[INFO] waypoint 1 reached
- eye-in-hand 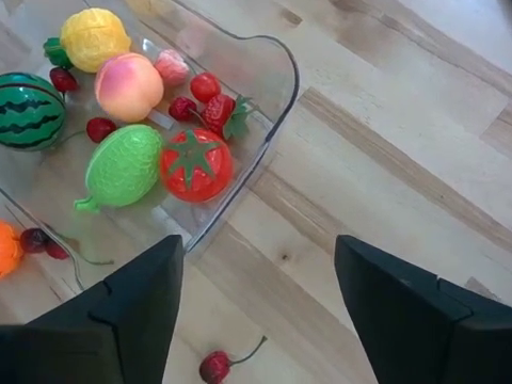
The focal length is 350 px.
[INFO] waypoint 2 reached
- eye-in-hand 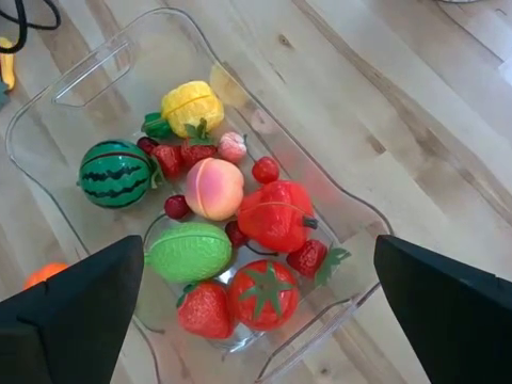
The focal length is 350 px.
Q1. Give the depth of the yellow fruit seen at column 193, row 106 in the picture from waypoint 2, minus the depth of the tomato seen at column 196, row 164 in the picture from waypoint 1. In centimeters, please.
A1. 7.0 cm

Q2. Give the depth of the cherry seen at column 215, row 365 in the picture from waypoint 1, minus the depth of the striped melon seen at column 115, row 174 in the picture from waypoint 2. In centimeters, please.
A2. -4.2 cm

